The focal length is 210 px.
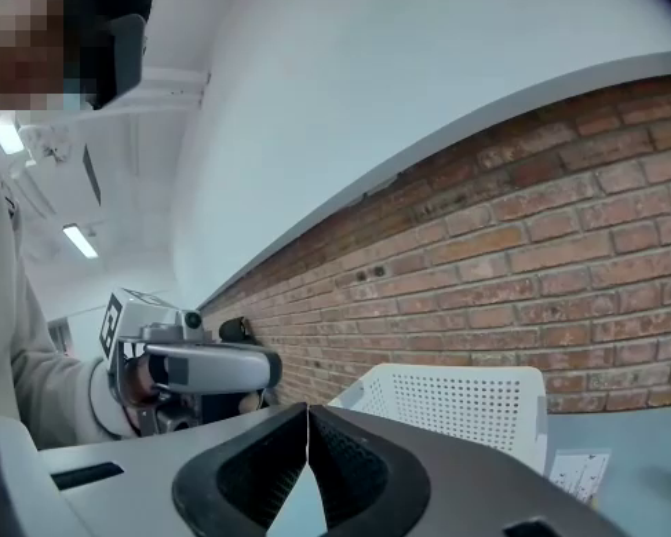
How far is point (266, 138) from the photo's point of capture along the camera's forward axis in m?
0.72

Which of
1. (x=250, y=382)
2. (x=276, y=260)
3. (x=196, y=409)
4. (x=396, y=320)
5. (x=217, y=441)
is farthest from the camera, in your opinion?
(x=276, y=260)

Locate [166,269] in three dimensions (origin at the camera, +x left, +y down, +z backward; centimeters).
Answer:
(343.3, -10.3, -345.2)

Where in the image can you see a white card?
(577,470)

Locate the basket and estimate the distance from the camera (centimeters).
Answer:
(459, 409), 35.8 centimeters

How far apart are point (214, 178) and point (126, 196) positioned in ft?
7.04

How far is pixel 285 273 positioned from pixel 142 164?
2362 millimetres

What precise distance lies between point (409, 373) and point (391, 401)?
111 millimetres

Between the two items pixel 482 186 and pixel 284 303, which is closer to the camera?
pixel 482 186

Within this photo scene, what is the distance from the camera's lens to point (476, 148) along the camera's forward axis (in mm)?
428

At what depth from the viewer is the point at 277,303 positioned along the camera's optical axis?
1129 millimetres

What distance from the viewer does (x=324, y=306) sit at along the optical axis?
2.823 ft

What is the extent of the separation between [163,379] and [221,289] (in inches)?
65.24

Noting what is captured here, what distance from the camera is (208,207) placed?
4.278 ft

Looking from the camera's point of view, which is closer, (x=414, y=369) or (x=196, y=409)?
(x=196, y=409)

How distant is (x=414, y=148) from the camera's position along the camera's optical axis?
0.41 m

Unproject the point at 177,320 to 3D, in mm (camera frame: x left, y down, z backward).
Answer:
(155, 47, -164)

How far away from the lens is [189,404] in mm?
137

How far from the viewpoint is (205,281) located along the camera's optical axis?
1672 millimetres
